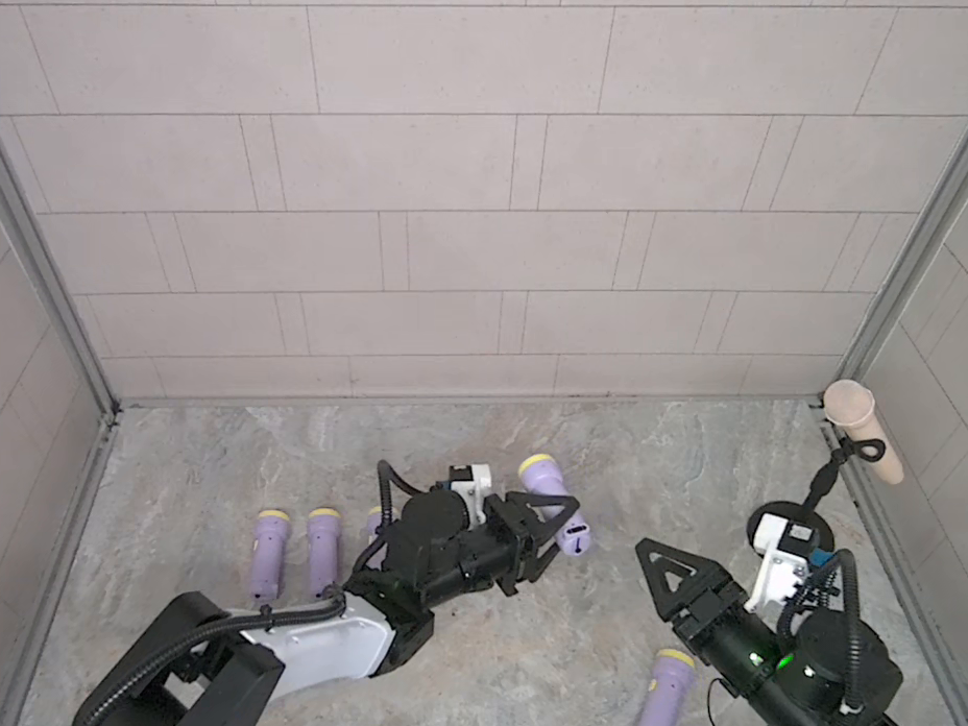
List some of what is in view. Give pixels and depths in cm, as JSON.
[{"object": "purple flashlight", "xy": [273, 524], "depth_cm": 100.4}, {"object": "beige microphone on stand", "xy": [849, 403], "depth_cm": 82.3}]
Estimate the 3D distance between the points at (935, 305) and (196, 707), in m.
1.035
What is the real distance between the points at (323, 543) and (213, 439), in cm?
27.7
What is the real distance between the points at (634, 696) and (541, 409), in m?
0.473
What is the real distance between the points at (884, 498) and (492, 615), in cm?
63.0
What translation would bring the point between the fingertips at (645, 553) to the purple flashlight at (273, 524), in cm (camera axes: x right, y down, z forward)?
-40.7, -0.3, 29.4
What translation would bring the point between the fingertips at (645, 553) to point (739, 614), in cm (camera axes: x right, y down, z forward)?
5.7, 4.2, -7.7
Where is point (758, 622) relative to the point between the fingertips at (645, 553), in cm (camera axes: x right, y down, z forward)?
7.4, 4.8, -7.5
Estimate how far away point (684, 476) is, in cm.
112.3
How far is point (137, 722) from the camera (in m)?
0.484
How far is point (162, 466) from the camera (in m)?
1.125
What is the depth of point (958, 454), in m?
0.972
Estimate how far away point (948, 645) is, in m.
0.989
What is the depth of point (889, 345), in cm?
112.7
